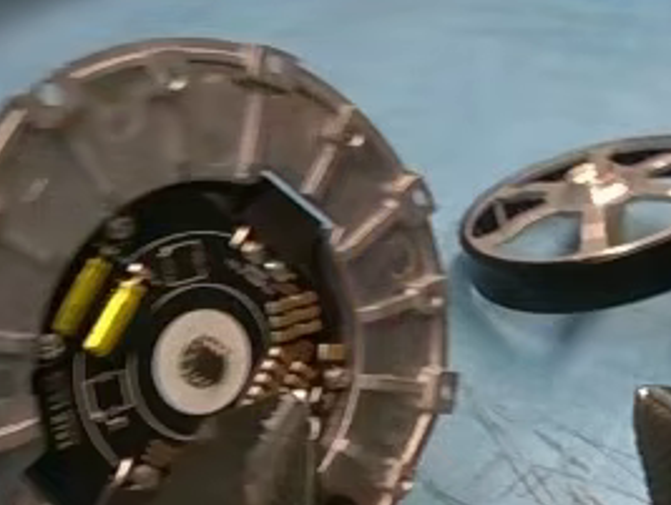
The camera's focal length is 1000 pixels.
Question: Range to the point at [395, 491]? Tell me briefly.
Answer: Maybe 0.167 m.

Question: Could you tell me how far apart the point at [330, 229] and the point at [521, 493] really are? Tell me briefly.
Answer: About 0.097 m apart.

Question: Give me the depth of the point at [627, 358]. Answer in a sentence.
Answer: It's about 0.264 m away.

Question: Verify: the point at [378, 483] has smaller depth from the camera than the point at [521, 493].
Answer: yes

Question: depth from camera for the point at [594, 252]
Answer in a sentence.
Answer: The camera is 0.256 m from the point at [594, 252].

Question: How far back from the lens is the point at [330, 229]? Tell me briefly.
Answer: Somewhere near 0.161 m.

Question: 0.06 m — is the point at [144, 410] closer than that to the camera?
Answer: no

